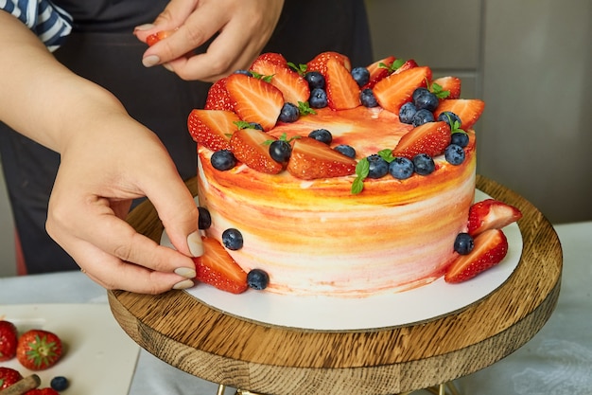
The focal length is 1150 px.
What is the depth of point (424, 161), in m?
0.727
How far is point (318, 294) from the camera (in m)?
0.744
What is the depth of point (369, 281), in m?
0.743
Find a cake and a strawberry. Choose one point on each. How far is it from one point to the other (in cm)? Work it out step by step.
Cake: pixel (333, 177), depth ≈ 72.0 cm
Strawberry: pixel (318, 160), depth ≈ 71.5 cm
Offset in the image plane ≈ 1.4 cm
Depth offset = 72.0 - 71.5 = 0.5 cm
Straight-line distance = √(offset in the image plane² + depth offset²) = √(1.4² + 0.5²) = 1.5 cm
